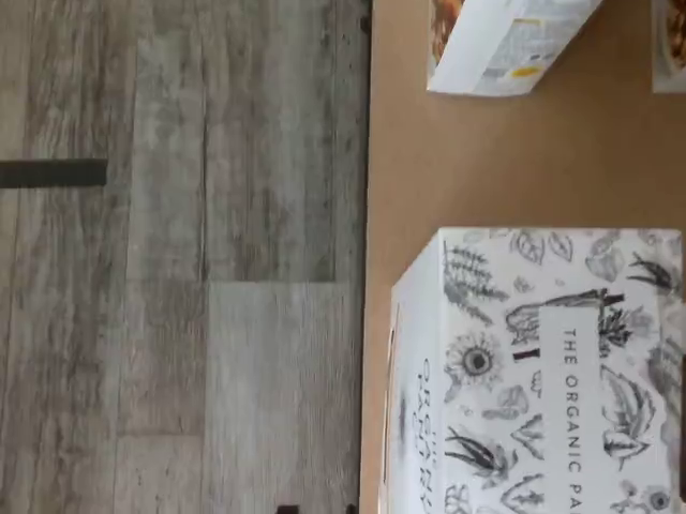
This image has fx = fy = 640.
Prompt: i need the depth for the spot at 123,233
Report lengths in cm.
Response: 42.1 centimeters.

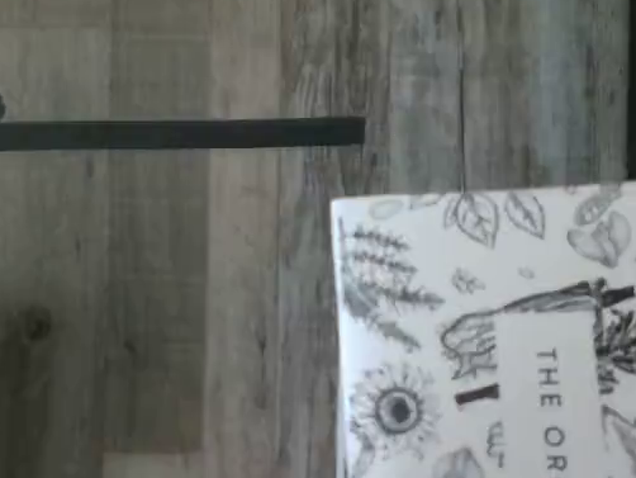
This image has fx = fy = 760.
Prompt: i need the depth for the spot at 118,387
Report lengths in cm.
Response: 49.2 centimeters.

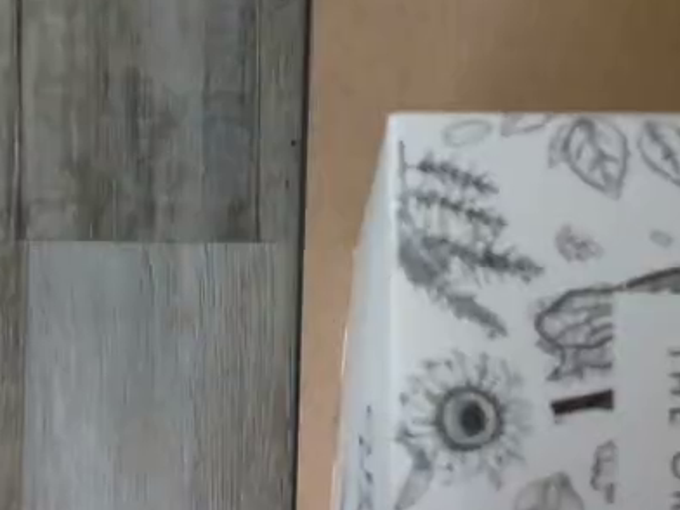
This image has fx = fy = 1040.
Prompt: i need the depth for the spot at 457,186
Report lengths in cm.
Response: 12.0 centimeters.

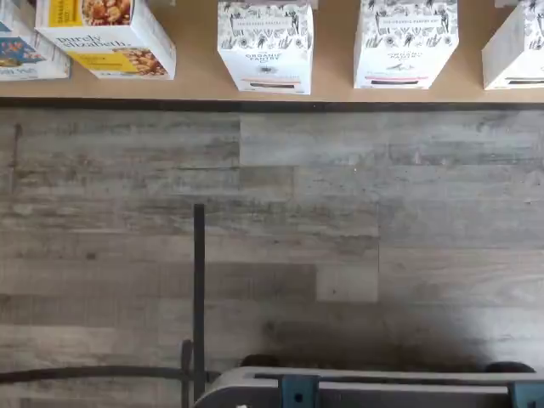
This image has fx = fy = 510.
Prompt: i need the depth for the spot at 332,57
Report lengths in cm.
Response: 84.4 centimeters.

